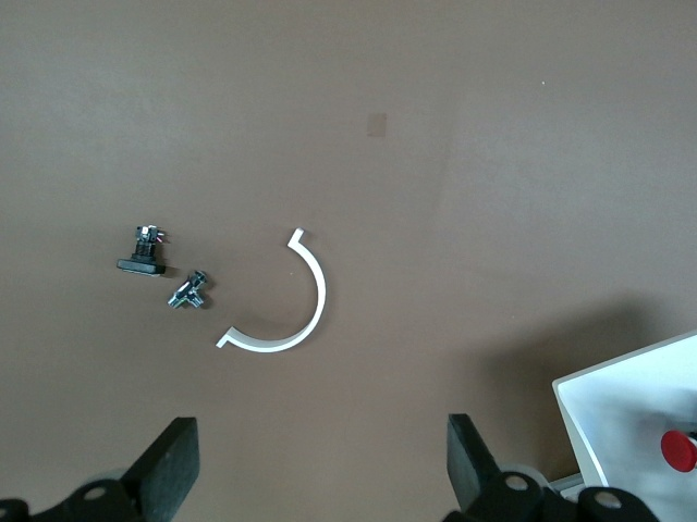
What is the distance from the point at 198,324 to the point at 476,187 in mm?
417

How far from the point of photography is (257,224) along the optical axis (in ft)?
1.83

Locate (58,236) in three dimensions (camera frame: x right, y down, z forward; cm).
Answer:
(-39.8, -4.0, 56.7)

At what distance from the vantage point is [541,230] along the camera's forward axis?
1.807 ft

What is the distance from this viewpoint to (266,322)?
0.58m

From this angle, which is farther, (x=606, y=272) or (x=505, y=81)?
(x=606, y=272)

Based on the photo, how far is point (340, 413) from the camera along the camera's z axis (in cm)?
60.0

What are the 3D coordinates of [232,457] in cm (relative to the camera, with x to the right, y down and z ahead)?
(-17.5, 28.1, 61.5)

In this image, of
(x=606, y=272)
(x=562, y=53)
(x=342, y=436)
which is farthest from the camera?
(x=342, y=436)

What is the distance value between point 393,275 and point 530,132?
25.2cm

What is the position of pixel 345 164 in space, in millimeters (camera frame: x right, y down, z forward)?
(-8, -130, 543)

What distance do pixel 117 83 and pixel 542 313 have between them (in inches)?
24.94

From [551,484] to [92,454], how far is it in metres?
0.67

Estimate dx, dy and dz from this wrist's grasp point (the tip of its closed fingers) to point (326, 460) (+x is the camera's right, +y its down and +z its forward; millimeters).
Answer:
(-27, 222, 448)

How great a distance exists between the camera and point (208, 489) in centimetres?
62.5

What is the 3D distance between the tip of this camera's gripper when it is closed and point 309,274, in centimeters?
40.9

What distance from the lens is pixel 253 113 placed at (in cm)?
53.5

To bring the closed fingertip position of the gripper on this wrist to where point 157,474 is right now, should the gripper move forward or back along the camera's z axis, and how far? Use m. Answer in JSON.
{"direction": "back", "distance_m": 0.046}

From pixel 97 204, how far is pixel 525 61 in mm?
581

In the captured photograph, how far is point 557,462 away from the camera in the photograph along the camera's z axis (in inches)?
23.79

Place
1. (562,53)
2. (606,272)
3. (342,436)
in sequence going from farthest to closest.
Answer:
(342,436) > (606,272) > (562,53)

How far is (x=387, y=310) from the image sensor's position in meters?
0.57

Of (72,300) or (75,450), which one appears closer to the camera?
(72,300)

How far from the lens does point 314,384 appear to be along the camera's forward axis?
593 mm

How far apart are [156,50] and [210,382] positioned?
44.4 centimetres

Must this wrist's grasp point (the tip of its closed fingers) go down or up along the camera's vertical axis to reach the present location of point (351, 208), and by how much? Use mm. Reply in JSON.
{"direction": "up", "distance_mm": 137}

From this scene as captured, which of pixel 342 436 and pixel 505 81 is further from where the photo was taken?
pixel 342 436
